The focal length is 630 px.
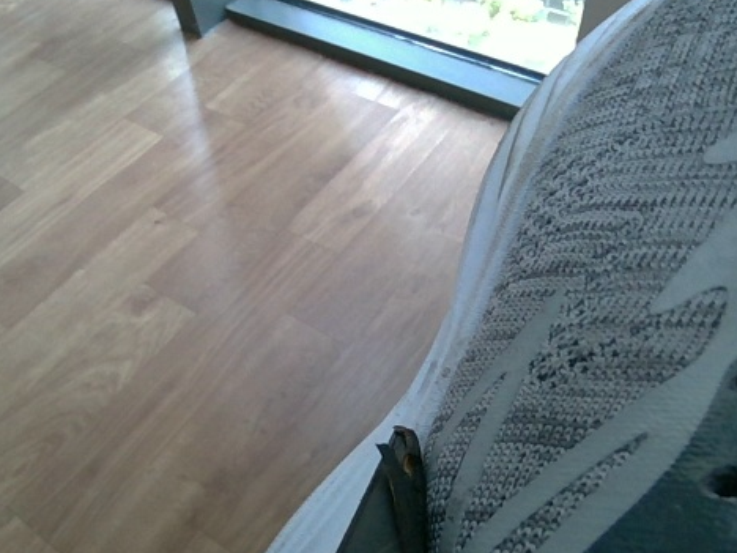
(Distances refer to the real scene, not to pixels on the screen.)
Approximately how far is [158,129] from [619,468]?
133.4cm

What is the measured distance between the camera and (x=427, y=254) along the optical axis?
1035 mm

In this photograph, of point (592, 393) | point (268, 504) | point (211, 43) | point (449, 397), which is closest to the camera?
point (592, 393)

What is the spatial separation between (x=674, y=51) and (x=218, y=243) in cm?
100.8

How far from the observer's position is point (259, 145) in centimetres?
123.2

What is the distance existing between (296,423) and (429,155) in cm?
58.2

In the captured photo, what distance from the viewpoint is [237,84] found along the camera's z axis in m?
1.367

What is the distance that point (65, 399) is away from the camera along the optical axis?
2.948 feet

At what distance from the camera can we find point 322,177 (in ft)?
3.821

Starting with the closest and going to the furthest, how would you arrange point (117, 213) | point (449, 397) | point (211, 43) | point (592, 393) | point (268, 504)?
point (592, 393) < point (449, 397) < point (268, 504) < point (117, 213) < point (211, 43)

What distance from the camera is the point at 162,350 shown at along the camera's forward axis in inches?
37.08

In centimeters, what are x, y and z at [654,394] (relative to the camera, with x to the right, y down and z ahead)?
(3.1, 1.3, 6.8)

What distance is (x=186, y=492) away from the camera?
31.32 inches

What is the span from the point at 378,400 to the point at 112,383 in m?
0.392

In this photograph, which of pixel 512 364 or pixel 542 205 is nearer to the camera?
pixel 512 364

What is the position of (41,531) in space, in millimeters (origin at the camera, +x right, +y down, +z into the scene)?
(-416, 325, 775)

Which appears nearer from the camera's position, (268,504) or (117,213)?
(268,504)

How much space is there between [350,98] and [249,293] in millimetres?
524

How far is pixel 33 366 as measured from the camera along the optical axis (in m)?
0.938

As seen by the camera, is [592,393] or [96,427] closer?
[592,393]

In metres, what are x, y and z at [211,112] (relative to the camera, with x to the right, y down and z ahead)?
(-0.321, -0.334, 1.306)

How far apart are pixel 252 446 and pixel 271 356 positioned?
14.2cm

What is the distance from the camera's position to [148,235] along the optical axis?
1.094 meters
